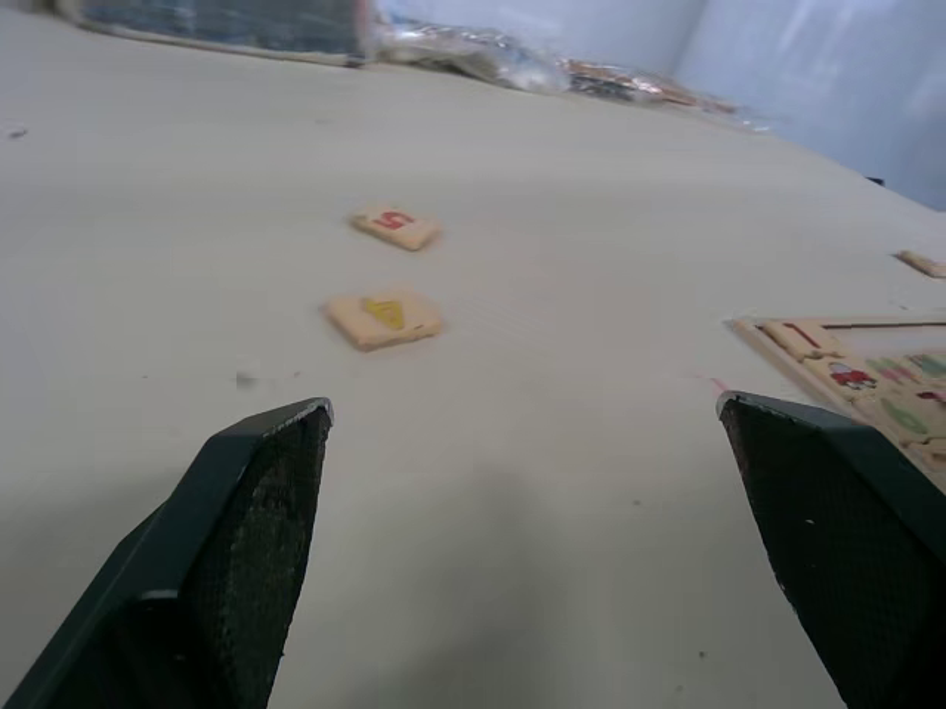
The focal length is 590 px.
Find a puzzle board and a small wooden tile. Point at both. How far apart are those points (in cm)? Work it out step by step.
Puzzle board: at (875, 370), depth ≈ 28.7 cm
Small wooden tile: at (395, 225), depth ≈ 28.3 cm
Gap across the image ≈ 24.6 cm
Depth gap = 28.7 - 28.3 = 0.4 cm
Total distance = √(gap across the image² + depth gap²) = √(24.6² + 0.4²) = 24.6 cm
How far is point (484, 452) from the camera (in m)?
0.176
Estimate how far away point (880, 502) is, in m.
0.064
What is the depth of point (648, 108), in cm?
78.7
